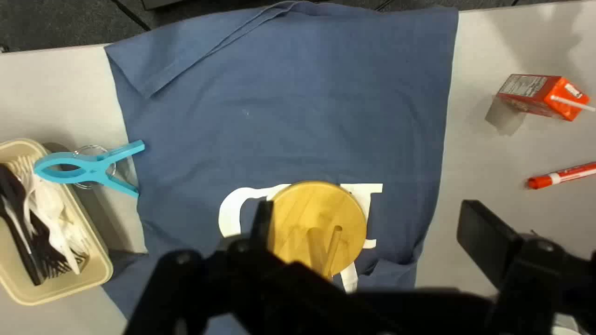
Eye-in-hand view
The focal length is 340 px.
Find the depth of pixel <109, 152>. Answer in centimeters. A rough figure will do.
44cm, roughly.
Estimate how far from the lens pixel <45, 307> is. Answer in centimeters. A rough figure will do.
It's about 54cm away.
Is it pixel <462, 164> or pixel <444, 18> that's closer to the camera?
Pixel <444, 18>, I think.
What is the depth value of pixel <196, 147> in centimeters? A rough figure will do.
Somewhere near 47cm.
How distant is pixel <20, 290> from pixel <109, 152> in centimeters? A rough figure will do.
25cm
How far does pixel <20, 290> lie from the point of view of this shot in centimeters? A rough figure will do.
I'd estimate 48cm.
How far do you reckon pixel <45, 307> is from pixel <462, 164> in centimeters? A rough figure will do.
I'd say 68cm.
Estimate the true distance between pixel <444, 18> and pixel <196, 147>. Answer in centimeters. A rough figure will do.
They're about 36cm apart.
